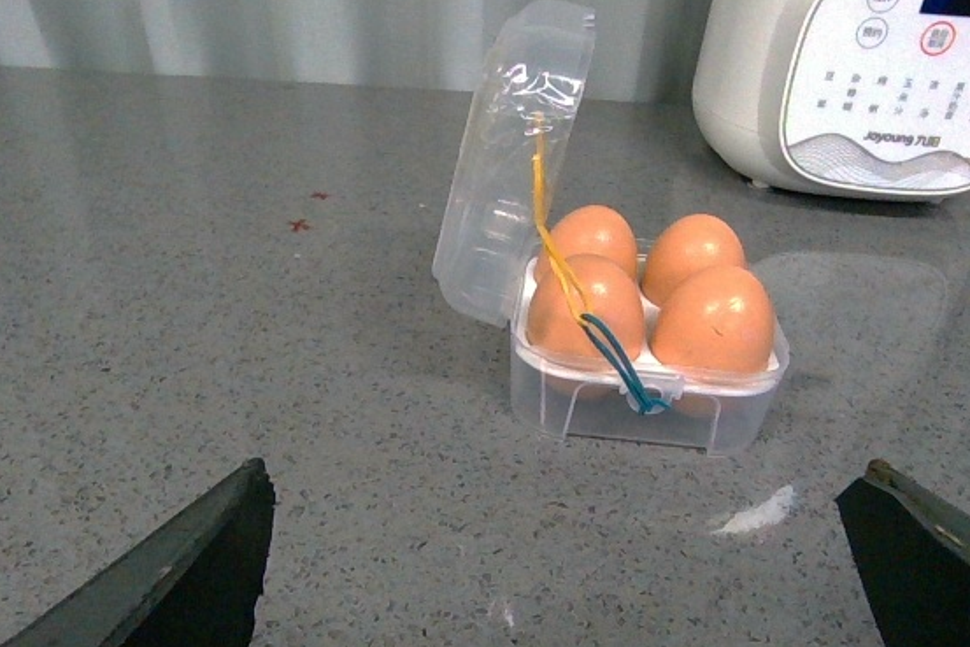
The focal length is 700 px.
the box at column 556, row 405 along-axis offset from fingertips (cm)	12.9
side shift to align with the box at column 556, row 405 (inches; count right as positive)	+0.5
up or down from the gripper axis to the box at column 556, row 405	down
